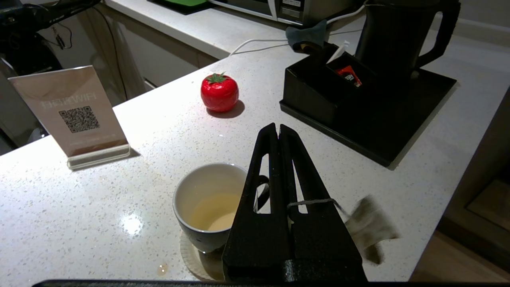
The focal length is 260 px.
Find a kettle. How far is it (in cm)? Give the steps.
Location: (399, 18)
Edge pixels: (359, 39), (450, 39)
Span in the image = 450 - 359 = 91 px
Physical span ~ 17.5 cm
Depth = focal length * physical span / span in the image = 260 * 17.5 / 91 = 50.0 cm
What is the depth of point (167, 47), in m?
1.023
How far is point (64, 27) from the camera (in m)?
1.311
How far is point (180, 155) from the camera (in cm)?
45.4
